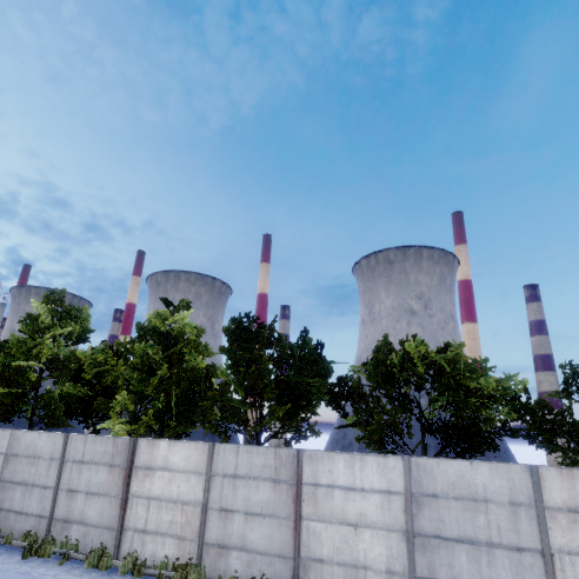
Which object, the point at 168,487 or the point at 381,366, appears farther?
the point at 381,366

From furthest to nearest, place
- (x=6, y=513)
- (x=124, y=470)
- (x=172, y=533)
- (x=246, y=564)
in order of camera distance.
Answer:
1. (x=6, y=513)
2. (x=124, y=470)
3. (x=172, y=533)
4. (x=246, y=564)

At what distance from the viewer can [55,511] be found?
1291 cm

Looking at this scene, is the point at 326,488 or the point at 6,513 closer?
the point at 326,488

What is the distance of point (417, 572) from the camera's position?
9179 mm

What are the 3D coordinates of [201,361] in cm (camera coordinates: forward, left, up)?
(1825, 432, -365)

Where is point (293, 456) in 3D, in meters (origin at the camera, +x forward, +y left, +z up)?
(11.14, -0.11, -5.08)

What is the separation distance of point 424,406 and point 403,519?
207 ft

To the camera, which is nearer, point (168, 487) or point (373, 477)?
point (373, 477)

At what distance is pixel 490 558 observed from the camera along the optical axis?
8.86m

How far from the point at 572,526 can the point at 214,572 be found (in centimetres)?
942

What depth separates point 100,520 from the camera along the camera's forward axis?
12261 mm

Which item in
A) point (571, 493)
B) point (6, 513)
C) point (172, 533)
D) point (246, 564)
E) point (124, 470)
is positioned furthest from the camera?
point (6, 513)

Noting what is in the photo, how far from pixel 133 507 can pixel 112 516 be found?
818mm

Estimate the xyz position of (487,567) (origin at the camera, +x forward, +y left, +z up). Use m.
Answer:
(8.80, -4.74, -6.72)

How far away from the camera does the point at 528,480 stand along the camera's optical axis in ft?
30.1

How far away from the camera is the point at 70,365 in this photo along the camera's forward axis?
65.3 feet

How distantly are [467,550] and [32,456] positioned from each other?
49.4 ft

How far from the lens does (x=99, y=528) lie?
12181 millimetres

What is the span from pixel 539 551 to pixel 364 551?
4104 millimetres

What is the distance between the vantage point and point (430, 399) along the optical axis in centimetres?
1477

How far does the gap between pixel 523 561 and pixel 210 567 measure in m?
8.30

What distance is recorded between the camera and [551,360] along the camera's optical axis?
77.7m
